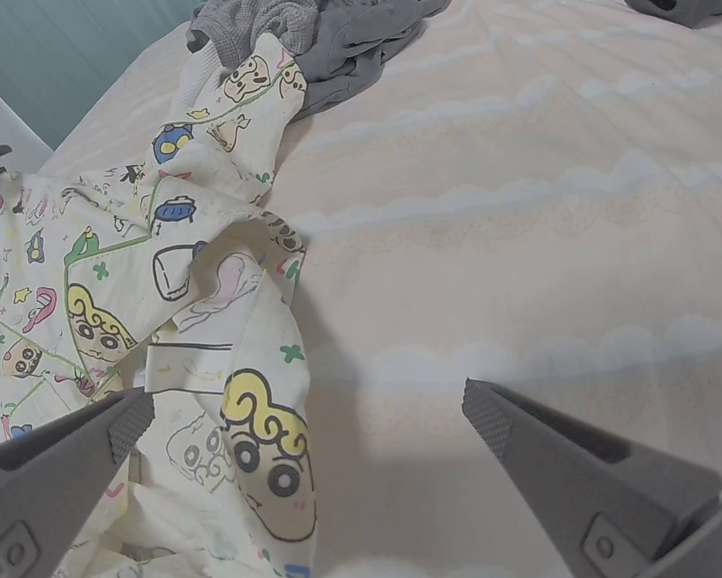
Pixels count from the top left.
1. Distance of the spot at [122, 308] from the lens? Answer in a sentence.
The scene depth at the spot at [122, 308] is 122 mm.
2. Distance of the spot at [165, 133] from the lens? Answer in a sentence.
The scene depth at the spot at [165, 133] is 235 mm.
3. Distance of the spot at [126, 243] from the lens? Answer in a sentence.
The scene depth at the spot at [126, 243] is 120 mm.
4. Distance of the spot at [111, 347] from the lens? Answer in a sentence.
The scene depth at the spot at [111, 347] is 132 mm.
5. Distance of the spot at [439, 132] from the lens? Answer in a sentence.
The scene depth at the spot at [439, 132] is 180 mm.
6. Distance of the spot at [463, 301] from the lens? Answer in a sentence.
The scene depth at the spot at [463, 301] is 132 mm.
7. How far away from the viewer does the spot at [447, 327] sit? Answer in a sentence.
In camera coordinates, the spot at [447, 327] has a depth of 130 mm.
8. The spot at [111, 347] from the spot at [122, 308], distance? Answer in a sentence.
The real-world distance between the spot at [111, 347] and the spot at [122, 308] is approximately 28 mm.
